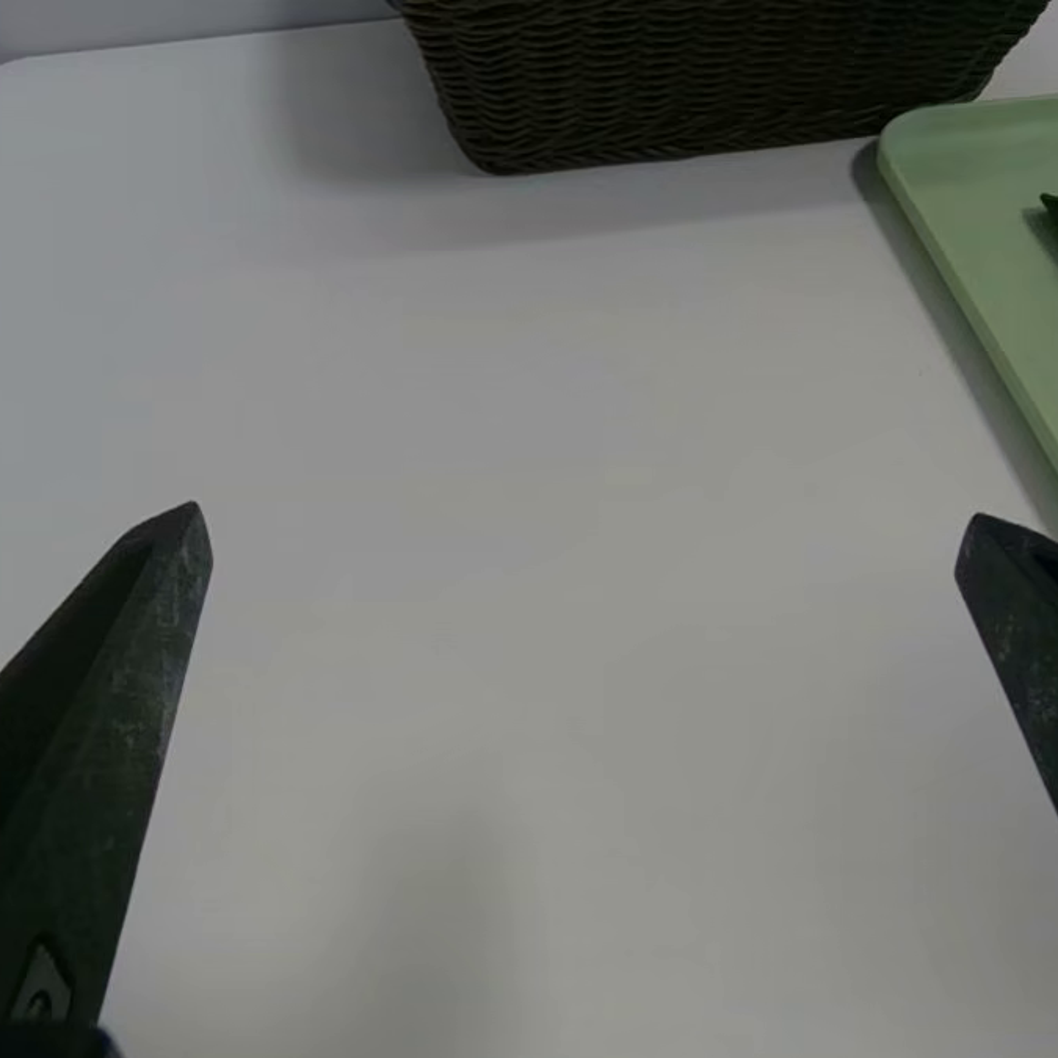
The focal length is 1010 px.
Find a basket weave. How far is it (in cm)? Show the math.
Position in the image: (576, 80)
Endpoints: (434, 86), (983, 86)
Size in the image = 983 − 434 = 549 px
Physical size ≈ 23.7 cm
Distance from the camera = focal length × physical size ÷ size in the image = 1010 × 23.7 ÷ 549 = 43.6 cm
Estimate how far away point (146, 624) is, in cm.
10.1
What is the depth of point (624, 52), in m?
0.394
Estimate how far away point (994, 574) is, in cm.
11.5
